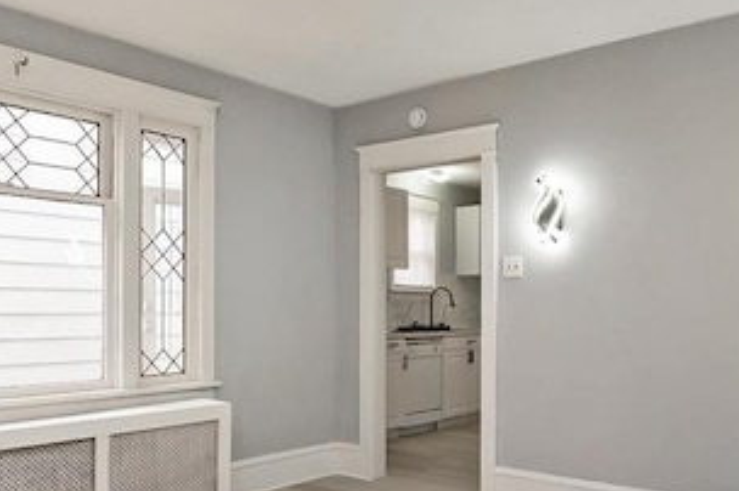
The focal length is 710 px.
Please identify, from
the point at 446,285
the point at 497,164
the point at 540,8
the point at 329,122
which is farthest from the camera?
the point at 446,285

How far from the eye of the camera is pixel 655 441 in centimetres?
391

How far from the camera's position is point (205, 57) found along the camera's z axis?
4.44 meters

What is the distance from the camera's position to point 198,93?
4.57 meters

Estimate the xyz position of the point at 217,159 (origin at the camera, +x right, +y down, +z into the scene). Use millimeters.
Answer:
(-991, -544, 4651)

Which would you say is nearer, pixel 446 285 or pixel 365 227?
pixel 365 227

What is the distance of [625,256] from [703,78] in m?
1.00

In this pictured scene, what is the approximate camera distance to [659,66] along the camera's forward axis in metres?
4.10

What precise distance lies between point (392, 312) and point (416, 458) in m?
2.22

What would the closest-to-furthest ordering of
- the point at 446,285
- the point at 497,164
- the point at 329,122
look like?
the point at 497,164, the point at 329,122, the point at 446,285

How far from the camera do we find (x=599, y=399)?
4132mm

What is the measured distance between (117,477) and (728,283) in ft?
10.9

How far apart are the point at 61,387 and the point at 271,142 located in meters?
2.19

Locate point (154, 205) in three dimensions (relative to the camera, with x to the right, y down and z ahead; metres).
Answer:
(-1.32, -0.23, 4.33)

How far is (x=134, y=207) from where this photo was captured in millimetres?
4150

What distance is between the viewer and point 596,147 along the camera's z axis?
14.1ft

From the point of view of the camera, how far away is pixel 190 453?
12.8ft

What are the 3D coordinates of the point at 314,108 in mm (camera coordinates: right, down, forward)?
(-419, -1004, 5428)

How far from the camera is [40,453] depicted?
10.7 feet

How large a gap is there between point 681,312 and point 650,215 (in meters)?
0.57

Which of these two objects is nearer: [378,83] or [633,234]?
[633,234]

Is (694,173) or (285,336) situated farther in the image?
(285,336)

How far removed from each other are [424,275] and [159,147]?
14.6 feet
